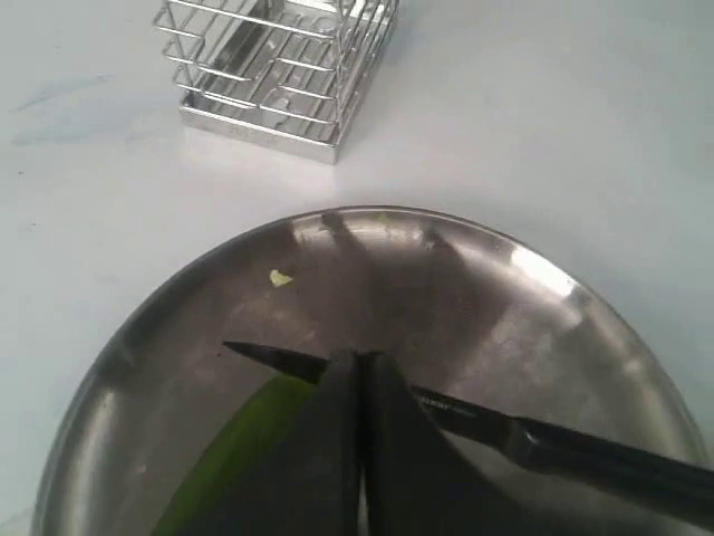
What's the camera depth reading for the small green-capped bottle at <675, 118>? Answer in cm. I can't spot any small green-capped bottle.
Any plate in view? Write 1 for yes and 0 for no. 1
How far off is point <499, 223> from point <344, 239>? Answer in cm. Approximately 8.9 cm
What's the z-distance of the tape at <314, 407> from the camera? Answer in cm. I don't see any tape in this image.
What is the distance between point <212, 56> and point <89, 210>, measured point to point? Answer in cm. Approximately 13.3 cm
